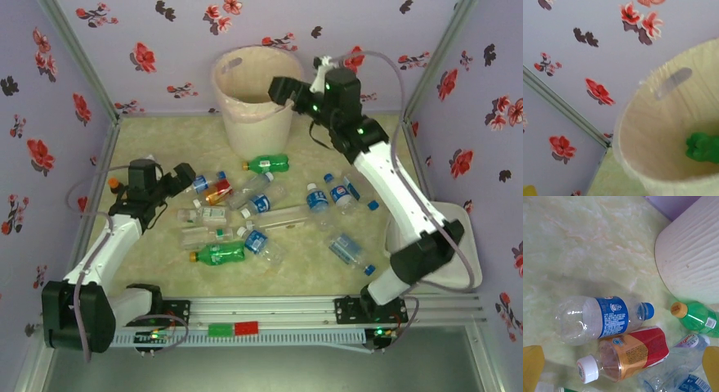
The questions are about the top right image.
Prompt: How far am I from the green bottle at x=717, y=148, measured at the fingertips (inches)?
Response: ~14.4 inches

